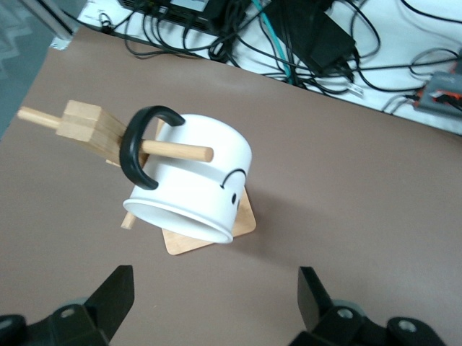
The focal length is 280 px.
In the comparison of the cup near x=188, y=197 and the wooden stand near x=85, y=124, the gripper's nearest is the cup.
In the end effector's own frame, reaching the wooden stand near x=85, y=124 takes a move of 84 mm to the left, 94 mm up and 21 mm forward.
